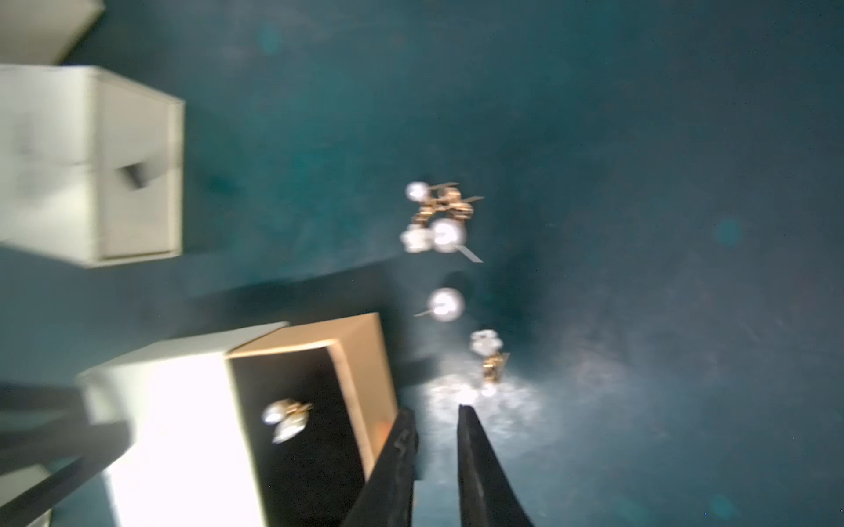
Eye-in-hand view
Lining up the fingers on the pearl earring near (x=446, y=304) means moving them 10 mm to the right and 4 mm up.
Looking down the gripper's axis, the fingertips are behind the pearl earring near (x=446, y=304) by 60 mm.
